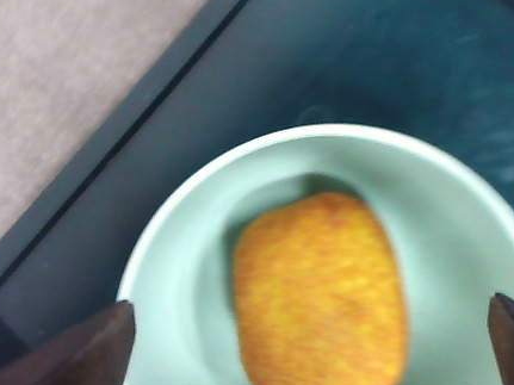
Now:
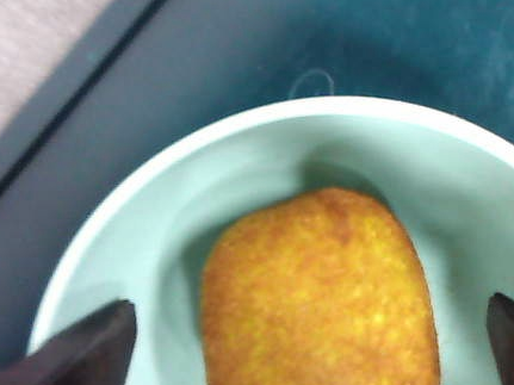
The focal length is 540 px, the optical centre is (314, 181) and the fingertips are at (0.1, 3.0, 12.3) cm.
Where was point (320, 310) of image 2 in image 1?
[320, 274]
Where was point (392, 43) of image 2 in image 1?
[374, 85]
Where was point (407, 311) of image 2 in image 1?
[382, 277]
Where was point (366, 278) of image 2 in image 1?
[353, 252]
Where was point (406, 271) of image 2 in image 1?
[382, 249]
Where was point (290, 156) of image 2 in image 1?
[297, 168]
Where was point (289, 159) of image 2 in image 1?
[296, 170]
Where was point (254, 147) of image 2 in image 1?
[271, 161]
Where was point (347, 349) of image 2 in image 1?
[339, 302]
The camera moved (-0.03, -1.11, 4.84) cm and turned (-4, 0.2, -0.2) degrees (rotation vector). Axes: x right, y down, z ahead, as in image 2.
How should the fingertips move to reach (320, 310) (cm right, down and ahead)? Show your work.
Match in image 1: (320, 274)
Lens distortion: small
Corrected for the turn = (320, 274) rotated by (4, -0.2, 0.2) degrees = (318, 236)
Shift in y = 236 - 310 = -74 px
Pixels from centre = 236 - 181 = 55 px
Depth = (focal length * move down - pixels from centre * move ahead) / shift = (540 * (-1.11) - 55 * 4.84) / (-74) = (-599.4 - 266.2) / (-74) = -865.6 / (-74) = 11.7 cm
Right of the camera = (x - centre x) * depth / focal length = (320 - 314) * 11.7 / 540 = 0.1 cm
Down from the camera = (y - centre y) * depth / focal length = (310 - 181) * 11.7 / 540 = 2.8 cm
From the fingertips = (right, down, depth) - fingertips = (0.1, 2.8, 11.7) - (0.1, 3.0, 12.3) = (0.0, -0.2, -0.6) cm
Between the fingers? yes
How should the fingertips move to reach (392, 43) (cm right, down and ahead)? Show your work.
Match in image 1: (374, 85)
Lens distortion: small
Corrected for the turn = (374, 85) rotated by (4, -0.2, 0.2) degrees = (373, 46)
Shift in x = 373 - 392 = -19 px
Pixels from centre = 373 - 314 = 59 px
Depth = (focal length * move right - pixels from centre * move ahead) / shift = (540 * (-0.03) - 59 * 4.84) / (-19) = (-16.2 - 285.56) / (-19) = -301.76 / (-19) = 15.9 cm
Right of the camera = (x - centre x) * depth / focal length = (392 - 314) * 15.9 / 540 = 2.3 cm
Down from the camera = (y - centre y) * depth / focal length = (43 - 181) * 15.9 / 540 = -4.1 cm
From the fingertips = (right, down, depth) - fingertips = (2.3, -4.1, 15.9) - (0.1, 3.0, 12.3) = (2.2, -7.1, 3.6) cm
Between the fingers? no
